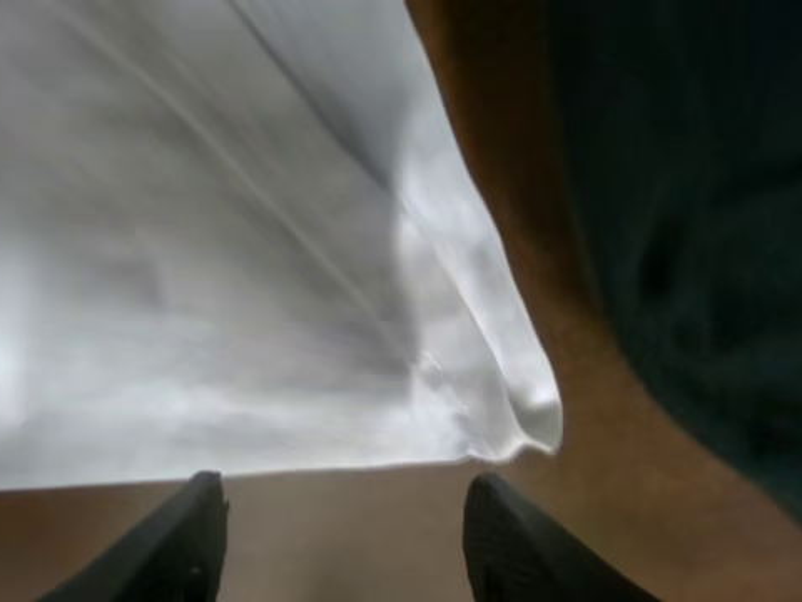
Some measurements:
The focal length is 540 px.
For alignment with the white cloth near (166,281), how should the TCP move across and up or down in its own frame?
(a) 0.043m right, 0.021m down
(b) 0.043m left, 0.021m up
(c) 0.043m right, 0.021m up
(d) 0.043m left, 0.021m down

(b)

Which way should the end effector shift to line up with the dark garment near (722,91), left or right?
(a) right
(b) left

(a)

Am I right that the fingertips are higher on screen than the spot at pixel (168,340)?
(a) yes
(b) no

(b)

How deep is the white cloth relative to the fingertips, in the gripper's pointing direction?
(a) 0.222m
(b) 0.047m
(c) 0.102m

(b)

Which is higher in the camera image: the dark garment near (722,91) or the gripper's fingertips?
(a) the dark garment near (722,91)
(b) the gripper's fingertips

(a)

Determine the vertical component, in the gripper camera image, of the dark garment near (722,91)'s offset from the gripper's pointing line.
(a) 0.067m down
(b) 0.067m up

(b)

